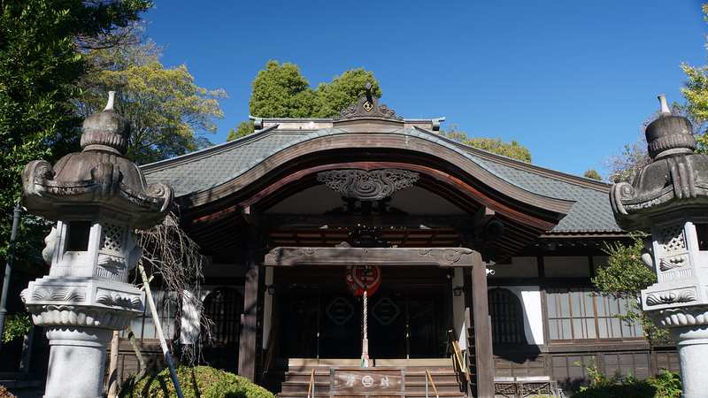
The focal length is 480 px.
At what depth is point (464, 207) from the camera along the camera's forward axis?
29.3 feet

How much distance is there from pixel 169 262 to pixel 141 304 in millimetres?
3352

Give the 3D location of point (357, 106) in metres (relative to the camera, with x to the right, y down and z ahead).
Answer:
(0.07, -1.62, 8.32)

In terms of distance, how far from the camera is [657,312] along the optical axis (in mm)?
4762

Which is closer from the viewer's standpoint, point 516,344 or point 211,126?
point 516,344

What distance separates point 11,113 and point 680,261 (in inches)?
346

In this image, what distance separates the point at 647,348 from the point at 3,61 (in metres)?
14.4

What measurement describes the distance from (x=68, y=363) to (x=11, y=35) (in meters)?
5.63

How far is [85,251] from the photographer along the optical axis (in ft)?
14.6

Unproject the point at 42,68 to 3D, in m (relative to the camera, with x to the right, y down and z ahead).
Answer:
(-4.89, -2.05, 7.48)

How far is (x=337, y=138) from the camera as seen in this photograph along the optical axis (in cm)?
809

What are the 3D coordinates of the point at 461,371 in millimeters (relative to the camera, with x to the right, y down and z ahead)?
(2330, 3749, 10305)

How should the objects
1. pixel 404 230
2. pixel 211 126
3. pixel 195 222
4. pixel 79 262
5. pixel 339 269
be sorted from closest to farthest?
1. pixel 79 262
2. pixel 195 222
3. pixel 404 230
4. pixel 339 269
5. pixel 211 126

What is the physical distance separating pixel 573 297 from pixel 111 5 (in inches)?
506

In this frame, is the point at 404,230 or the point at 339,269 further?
the point at 339,269

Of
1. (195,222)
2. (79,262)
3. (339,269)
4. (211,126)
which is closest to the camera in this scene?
(79,262)

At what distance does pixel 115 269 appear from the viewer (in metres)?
4.47

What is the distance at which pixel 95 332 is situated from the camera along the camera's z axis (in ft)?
13.7

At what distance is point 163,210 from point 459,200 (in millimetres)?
5545

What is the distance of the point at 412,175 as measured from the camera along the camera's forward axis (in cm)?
818

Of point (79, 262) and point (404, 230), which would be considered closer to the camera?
point (79, 262)

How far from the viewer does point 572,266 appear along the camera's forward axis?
39.4 ft

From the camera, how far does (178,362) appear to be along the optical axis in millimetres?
10836
